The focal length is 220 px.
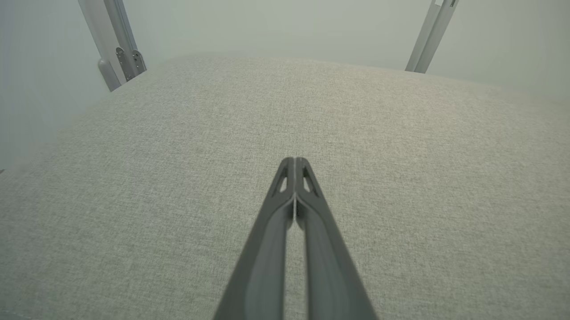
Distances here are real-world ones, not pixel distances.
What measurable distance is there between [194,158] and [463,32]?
2.730 feet

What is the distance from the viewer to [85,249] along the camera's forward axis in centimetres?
14.9

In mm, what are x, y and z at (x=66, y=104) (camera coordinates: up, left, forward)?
(141, 643, 605)

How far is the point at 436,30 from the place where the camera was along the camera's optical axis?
631 mm

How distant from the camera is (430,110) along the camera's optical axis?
288mm

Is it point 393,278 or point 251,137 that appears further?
point 251,137

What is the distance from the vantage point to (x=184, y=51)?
2.558 ft

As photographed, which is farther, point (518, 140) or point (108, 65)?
point (108, 65)

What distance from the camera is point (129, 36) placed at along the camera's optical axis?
0.766m

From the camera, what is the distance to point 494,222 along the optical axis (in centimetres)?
17.4

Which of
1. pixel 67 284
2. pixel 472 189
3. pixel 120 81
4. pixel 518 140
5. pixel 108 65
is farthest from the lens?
pixel 120 81

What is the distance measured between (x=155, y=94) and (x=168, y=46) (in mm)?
616

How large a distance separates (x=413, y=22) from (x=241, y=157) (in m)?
0.709

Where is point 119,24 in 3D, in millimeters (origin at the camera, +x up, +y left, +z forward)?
(450, 580, 729)

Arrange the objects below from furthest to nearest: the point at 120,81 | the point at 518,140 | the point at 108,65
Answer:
the point at 120,81
the point at 108,65
the point at 518,140

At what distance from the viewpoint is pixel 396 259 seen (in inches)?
6.12

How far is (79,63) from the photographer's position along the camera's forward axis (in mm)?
620

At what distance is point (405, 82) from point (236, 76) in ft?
0.926

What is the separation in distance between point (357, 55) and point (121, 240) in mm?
763

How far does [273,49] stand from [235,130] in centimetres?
59.1

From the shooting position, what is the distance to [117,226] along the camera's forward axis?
6.36 inches

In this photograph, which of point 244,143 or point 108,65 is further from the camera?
point 108,65

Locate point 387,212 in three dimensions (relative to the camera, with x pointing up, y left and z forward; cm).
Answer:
(-5.0, -8.5, 17.8)
